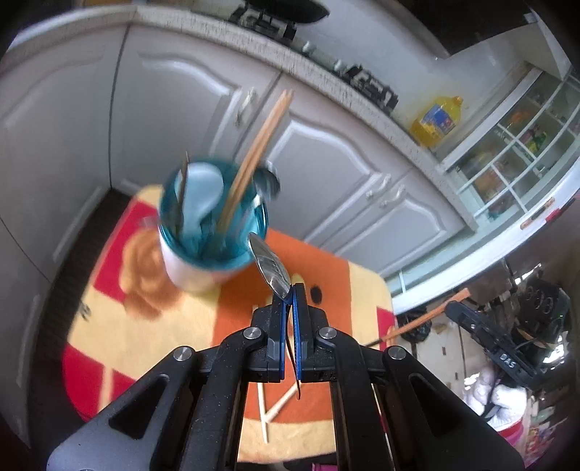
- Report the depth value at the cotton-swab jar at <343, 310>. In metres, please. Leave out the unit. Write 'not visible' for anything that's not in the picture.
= not visible
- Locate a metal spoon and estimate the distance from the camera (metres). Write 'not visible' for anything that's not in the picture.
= <270, 265>, 0.109 m
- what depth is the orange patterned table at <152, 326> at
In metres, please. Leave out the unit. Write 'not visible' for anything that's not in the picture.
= 0.229
